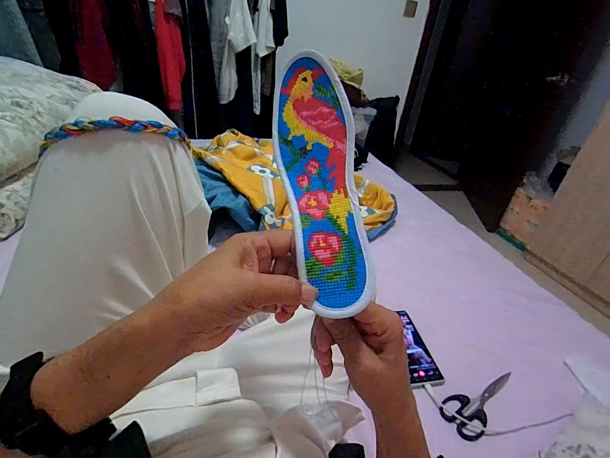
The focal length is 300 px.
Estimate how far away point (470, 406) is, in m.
0.511
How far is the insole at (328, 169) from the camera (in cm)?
26.6
